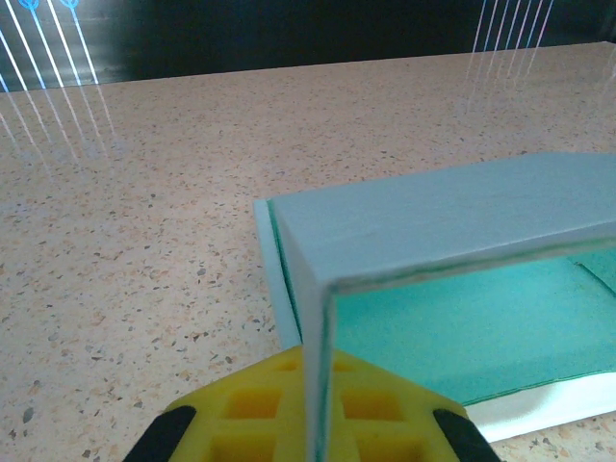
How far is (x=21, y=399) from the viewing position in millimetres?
137

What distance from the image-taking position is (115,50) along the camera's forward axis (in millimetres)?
420

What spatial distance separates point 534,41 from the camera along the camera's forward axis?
1.828 ft

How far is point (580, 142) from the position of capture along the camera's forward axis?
30.3 centimetres

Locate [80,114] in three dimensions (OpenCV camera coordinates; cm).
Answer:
(-22.0, -11.2, 35.8)

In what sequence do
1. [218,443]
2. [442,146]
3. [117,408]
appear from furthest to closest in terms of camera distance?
1. [442,146]
2. [117,408]
3. [218,443]

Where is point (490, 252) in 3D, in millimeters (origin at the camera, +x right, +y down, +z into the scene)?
(33, 4, 68)

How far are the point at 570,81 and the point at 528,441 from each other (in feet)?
1.49

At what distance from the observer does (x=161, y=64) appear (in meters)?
0.44

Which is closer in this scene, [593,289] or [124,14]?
[593,289]

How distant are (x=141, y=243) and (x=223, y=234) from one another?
0.04m

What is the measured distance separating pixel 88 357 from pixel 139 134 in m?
0.22

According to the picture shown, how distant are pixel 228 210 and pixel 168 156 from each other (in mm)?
92

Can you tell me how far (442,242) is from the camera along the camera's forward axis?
0.250 ft

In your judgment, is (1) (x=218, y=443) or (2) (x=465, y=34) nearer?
(1) (x=218, y=443)

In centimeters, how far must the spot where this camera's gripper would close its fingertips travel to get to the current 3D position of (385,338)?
6.8

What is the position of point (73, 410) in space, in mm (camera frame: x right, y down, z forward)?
(-84, 65, 133)

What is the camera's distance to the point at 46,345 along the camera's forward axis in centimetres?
15.5

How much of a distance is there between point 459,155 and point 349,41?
281 mm

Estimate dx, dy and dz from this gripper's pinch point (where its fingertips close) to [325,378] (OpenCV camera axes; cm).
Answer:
(0.2, -0.5, -2.1)

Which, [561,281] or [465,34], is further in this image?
[465,34]

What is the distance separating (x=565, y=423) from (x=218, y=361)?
0.13 meters

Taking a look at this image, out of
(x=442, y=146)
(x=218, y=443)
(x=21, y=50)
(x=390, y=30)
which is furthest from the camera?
(x=390, y=30)

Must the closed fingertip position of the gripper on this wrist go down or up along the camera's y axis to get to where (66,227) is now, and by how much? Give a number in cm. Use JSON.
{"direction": "up", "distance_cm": 3.6}

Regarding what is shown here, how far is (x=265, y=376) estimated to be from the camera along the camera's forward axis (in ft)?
0.24

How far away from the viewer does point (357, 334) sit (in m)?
0.15

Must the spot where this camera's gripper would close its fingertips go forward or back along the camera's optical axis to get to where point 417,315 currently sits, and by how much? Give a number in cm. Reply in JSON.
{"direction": "forward", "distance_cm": 6.9}
